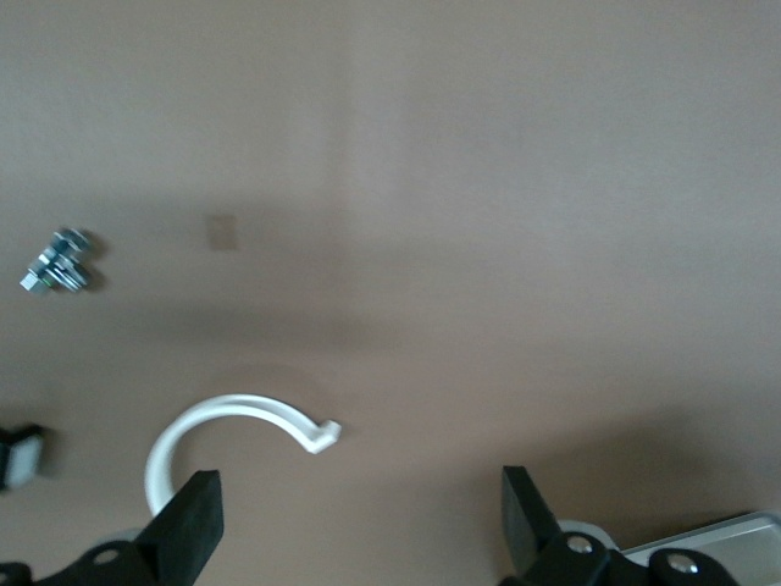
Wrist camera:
**Would the hand remain short of the white curved clip following a 0.1 m forward move along its axis? Answer yes or no.**
Yes.

**sideways offset the white curved clip vs gripper
Roughly is fine. Reply in plain English.**
Best guess: 0.06 m left.

